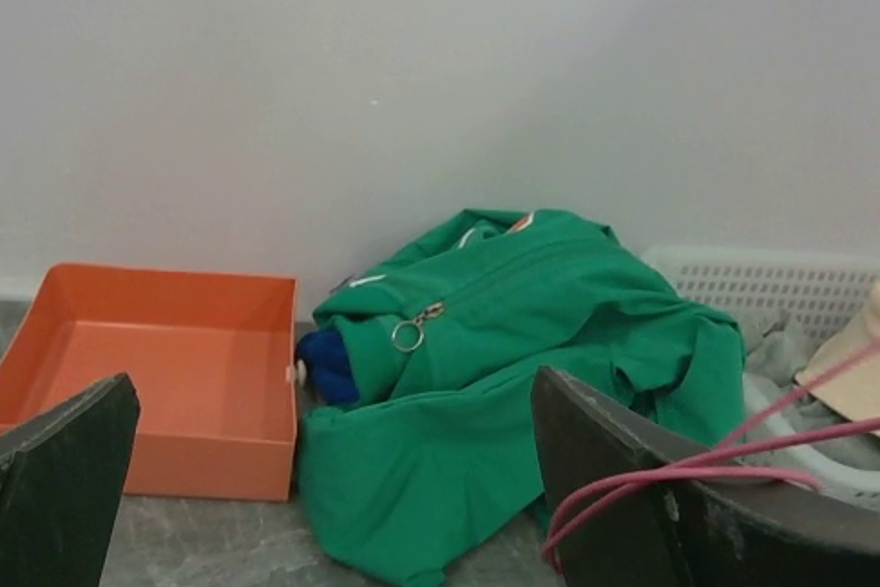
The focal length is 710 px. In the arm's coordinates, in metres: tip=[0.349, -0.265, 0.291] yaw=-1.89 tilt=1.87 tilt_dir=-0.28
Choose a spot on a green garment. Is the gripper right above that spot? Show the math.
Green garment: at (497, 374)
Going straight down, the gripper lands: below the picture
Error right in the picture ≈ 0.125 m
Error up in the picture ≈ 0.230 m
Picture right, in the arm's axes = (cos(yaw), sin(yaw)) = (cos(-1.89), sin(-1.89)) = (-0.314, -0.949)
Picture up, in the arm's axes = (-sin(yaw), cos(yaw)) = (0.949, -0.314)
Move = error right × picture right + error up × picture up = 0.125 × (-0.314, -0.949) + 0.230 × (0.949, -0.314) = (0.179, -0.191) m
Goal = tip + move = (0.349, -0.265) + (0.179, -0.191) = (0.528, -0.456) m
Distance to move = √(0.179² + (-0.191)²) = 0.262 m
Lined up (within 0.02 m)? 0.262 ≥ 0.02, so no
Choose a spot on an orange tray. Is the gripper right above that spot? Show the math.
Orange tray: at (158, 374)
Going straight down, the gripper lands: below the picture
Error right in the picture ≈ -0.100 m
Error up in the picture ≈ 0.320 m
Picture right, in the arm's axes = (cos(yaw), sin(yaw)) = (cos(-1.89), sin(-1.89)) = (-0.314, -0.949)
Picture up, in the arm's axes = (-sin(yaw), cos(yaw)) = (0.949, -0.314)
Move = error right × picture right + error up × picture up = -0.100 × (-0.314, -0.949) + 0.320 × (0.949, -0.314) = (0.335, -0.006) m
Goal = tip + move = (0.349, -0.265) + (0.335, -0.006) = (0.684, -0.271) m
Distance to move = √(0.335² + (-0.006)²) = 0.335 m
Lined up (within 0.02 m)? 0.335 ≥ 0.02, so no
